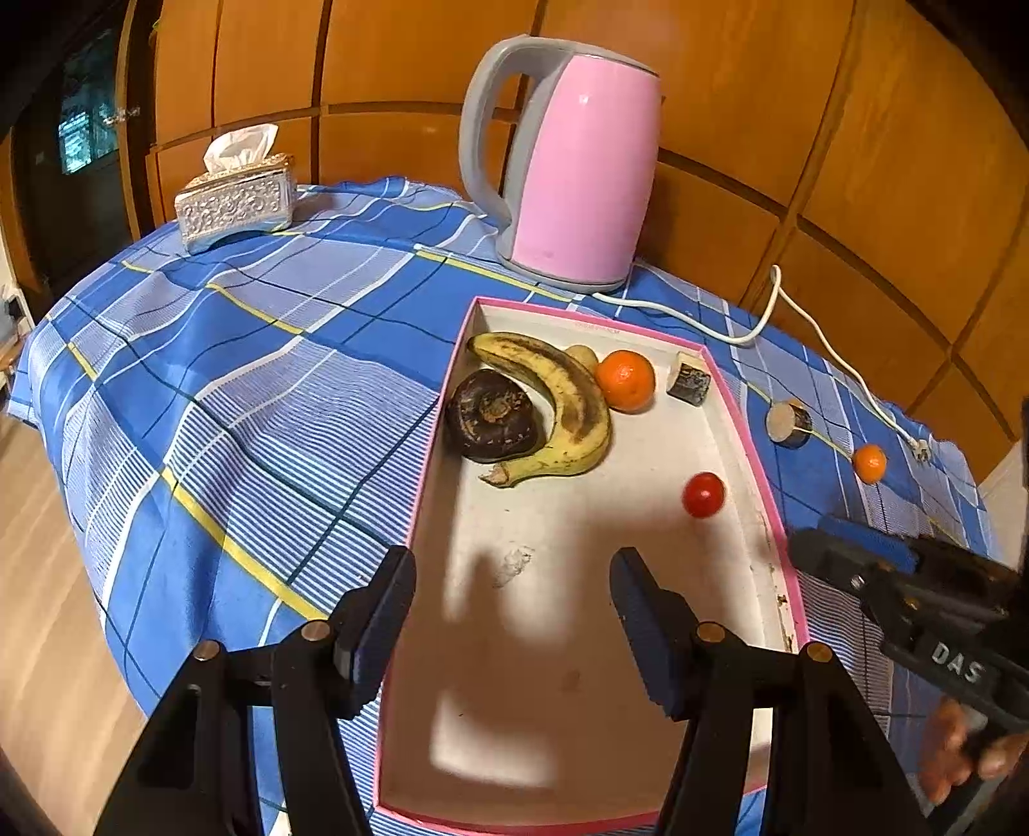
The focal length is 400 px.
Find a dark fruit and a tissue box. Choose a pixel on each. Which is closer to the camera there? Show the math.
Dark fruit: pixel (491, 416), depth ≈ 19.9 cm
Tissue box: pixel (255, 195), depth ≈ 34.7 cm
Compare the depths: 19.9 < 34.7
Answer: dark fruit
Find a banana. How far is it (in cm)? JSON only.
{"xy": [580, 436], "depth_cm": 20.5}
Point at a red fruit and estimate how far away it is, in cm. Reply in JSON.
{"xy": [705, 492], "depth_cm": 19.8}
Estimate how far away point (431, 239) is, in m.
0.40
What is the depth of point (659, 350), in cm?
28.4
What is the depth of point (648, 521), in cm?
20.3
